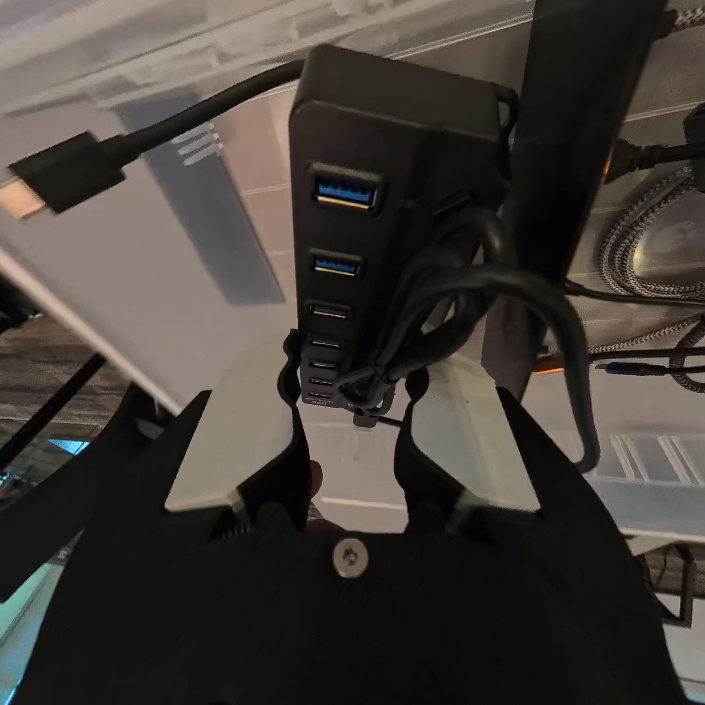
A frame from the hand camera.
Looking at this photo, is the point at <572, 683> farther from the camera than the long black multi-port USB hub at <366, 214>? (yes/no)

no

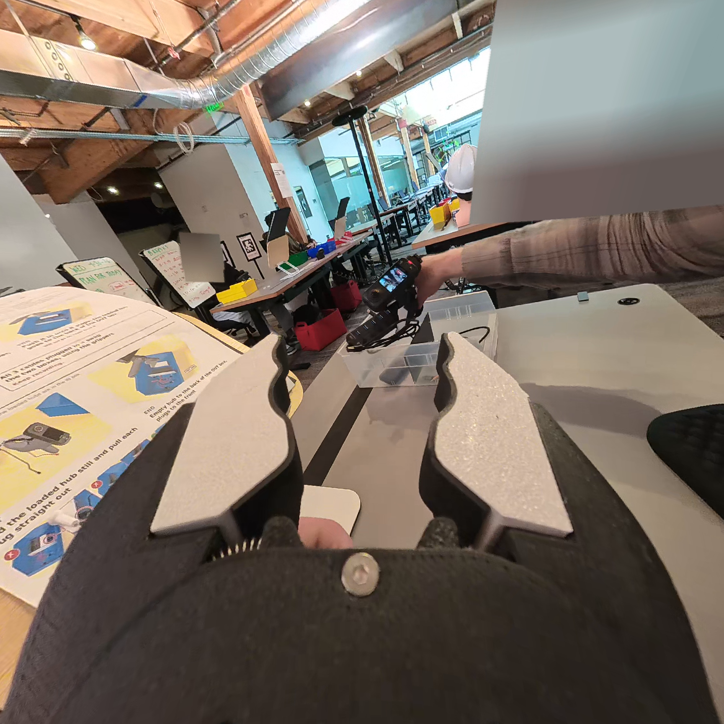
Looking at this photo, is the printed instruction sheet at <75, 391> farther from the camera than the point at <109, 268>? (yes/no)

no

